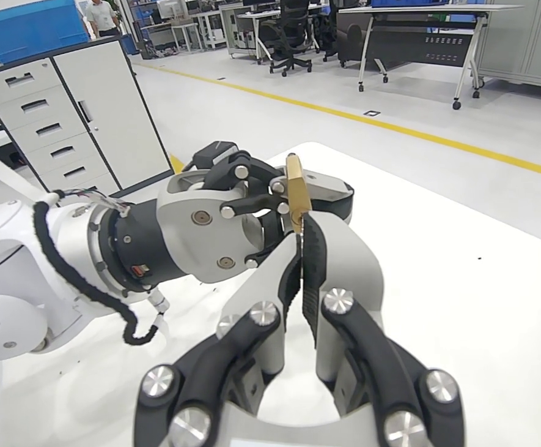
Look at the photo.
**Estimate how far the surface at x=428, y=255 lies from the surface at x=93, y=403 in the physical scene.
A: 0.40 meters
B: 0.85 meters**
A

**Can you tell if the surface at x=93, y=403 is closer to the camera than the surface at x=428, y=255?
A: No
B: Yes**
B

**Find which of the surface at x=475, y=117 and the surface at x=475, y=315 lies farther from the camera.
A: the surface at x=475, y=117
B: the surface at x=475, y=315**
A

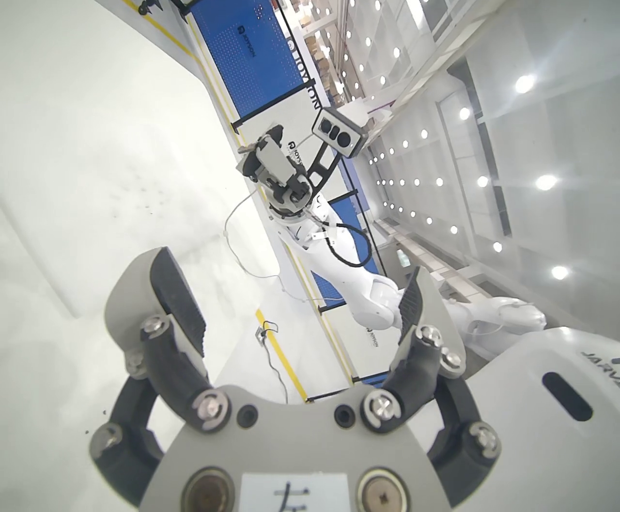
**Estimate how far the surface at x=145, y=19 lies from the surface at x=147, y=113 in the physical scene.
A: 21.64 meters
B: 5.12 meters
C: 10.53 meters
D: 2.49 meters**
D

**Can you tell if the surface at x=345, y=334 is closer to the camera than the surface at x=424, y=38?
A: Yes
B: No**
A

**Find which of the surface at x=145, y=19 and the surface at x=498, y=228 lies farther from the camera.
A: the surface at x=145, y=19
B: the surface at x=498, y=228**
B

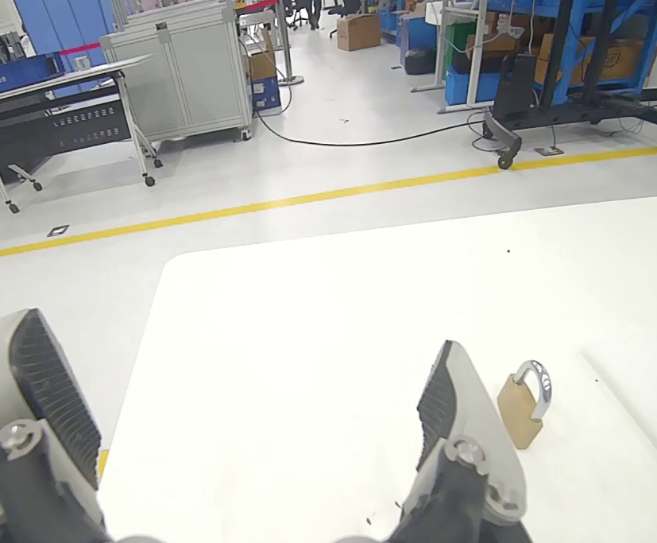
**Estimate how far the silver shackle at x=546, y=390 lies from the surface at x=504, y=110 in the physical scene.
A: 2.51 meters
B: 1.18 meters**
A

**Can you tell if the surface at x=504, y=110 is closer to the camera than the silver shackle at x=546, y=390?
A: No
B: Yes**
A

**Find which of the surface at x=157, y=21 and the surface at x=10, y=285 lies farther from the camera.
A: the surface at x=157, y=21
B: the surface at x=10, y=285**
A

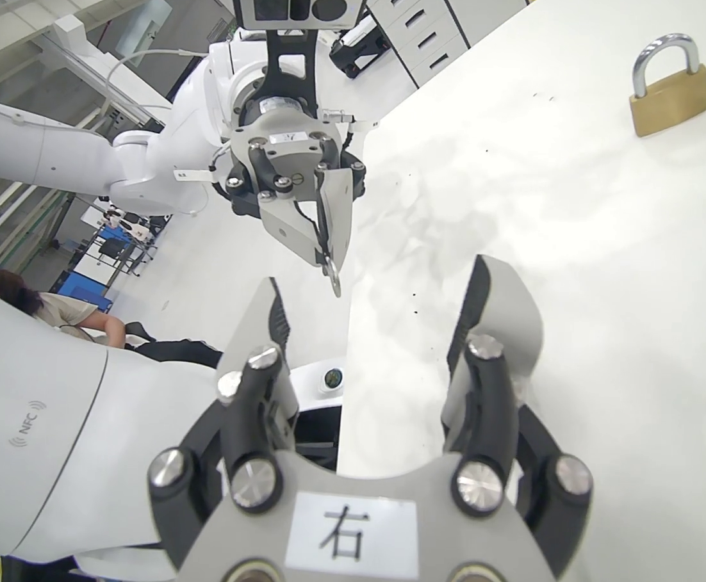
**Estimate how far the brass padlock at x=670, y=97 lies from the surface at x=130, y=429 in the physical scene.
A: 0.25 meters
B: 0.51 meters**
B

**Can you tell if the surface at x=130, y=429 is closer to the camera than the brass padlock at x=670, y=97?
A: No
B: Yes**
A

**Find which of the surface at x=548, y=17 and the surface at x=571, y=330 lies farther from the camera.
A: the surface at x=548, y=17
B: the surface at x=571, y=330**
A

